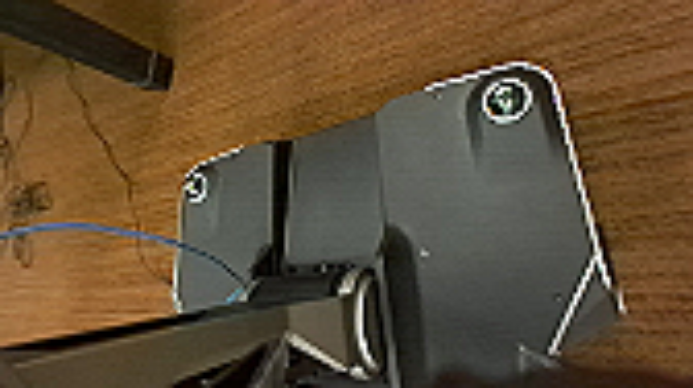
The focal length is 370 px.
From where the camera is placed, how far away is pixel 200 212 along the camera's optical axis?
2.256 ft

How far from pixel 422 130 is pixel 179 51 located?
2.601ft

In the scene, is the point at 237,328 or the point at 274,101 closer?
the point at 237,328

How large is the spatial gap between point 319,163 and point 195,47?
1.936 ft

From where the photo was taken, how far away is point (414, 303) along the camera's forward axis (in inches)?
17.70

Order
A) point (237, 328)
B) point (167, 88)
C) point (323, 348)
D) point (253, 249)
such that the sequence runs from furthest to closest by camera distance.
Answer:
point (167, 88)
point (253, 249)
point (323, 348)
point (237, 328)

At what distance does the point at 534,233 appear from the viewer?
41.4 cm

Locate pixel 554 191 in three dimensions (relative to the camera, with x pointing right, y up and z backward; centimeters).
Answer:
(23.1, 0.2, -41.3)

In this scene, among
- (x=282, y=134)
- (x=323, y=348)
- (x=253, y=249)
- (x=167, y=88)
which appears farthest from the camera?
(x=167, y=88)

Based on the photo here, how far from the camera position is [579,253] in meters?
0.386

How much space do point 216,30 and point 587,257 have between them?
0.949 m

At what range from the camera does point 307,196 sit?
2.054 feet

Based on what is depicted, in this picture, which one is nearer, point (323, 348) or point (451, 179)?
point (323, 348)

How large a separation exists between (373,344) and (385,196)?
0.189m

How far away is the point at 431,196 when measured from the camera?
0.475m

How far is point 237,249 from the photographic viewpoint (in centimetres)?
62.2

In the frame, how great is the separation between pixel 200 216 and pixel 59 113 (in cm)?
90.8

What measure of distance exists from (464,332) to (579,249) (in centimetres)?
15.1

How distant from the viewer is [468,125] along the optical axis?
0.472 meters

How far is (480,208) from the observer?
44.6 cm

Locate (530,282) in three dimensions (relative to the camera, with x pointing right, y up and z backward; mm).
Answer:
(199, -97, -404)

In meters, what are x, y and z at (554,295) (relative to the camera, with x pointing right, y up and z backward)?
(0.218, -0.106, -0.389)

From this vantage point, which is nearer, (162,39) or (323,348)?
(323,348)
